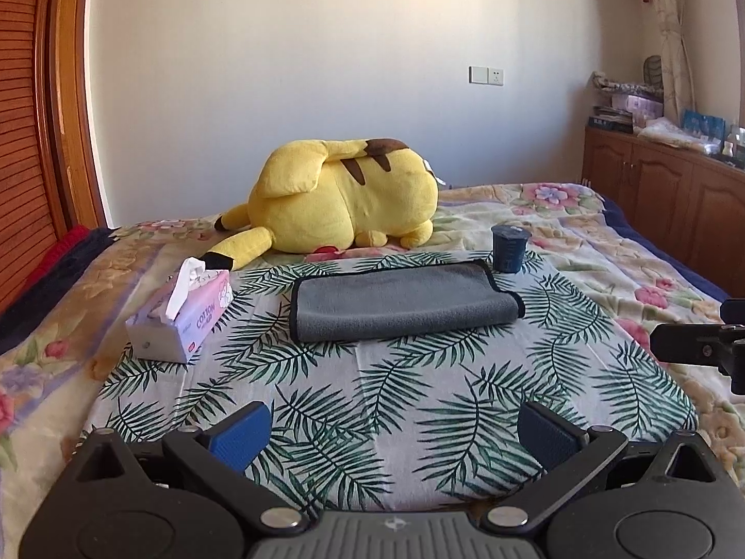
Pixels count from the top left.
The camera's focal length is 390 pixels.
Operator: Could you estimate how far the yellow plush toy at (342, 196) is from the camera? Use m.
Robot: 0.701
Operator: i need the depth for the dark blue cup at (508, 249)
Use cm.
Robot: 58.5
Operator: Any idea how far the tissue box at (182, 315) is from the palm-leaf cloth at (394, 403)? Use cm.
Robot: 26.0
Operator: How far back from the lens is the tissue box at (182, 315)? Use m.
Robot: 0.393
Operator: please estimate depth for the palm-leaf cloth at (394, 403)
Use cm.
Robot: 35.8
